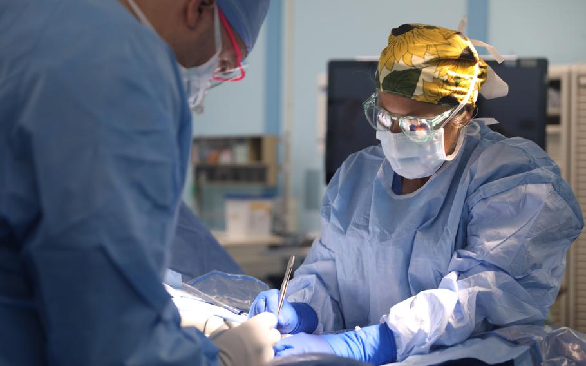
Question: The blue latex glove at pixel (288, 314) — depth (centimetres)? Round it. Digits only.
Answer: 149

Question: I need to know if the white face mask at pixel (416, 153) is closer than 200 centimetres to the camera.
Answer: Yes

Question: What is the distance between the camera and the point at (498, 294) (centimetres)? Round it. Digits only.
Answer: 141

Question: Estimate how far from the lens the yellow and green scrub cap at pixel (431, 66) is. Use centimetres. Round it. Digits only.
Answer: 150

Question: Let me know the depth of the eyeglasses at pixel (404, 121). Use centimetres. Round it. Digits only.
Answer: 154

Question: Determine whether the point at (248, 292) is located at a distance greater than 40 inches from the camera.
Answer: Yes

